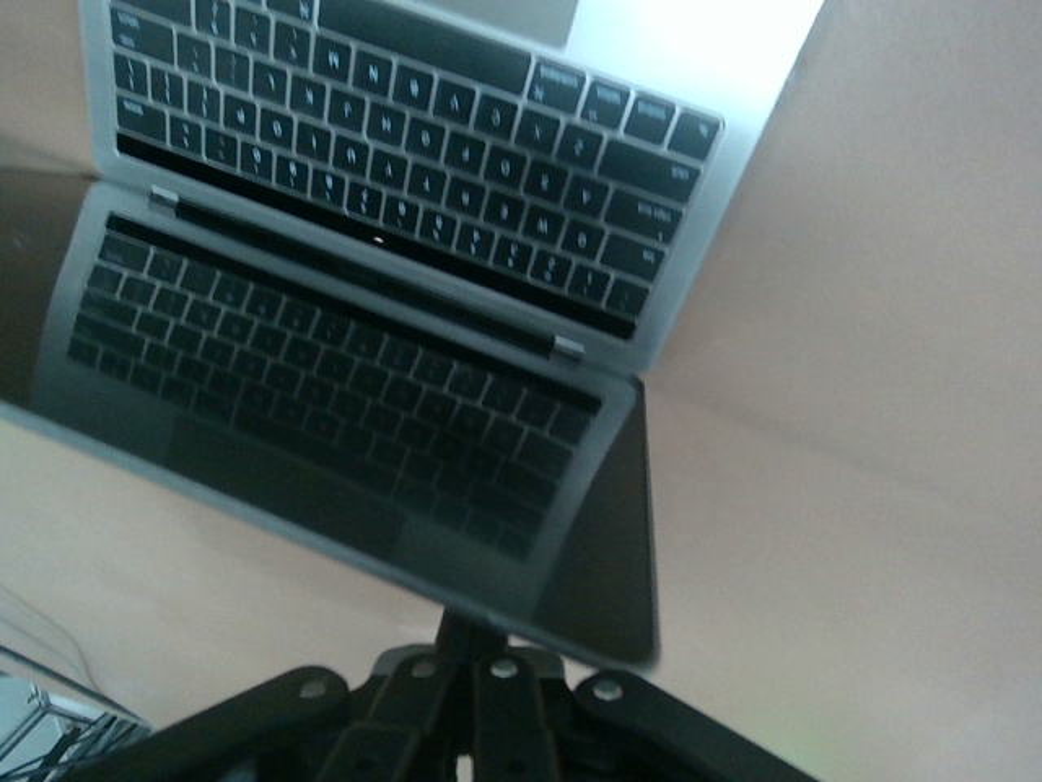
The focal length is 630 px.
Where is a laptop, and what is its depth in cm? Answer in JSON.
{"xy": [388, 243], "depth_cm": 30.1}
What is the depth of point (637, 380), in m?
0.306
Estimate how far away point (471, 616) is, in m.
0.139
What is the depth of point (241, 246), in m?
0.314
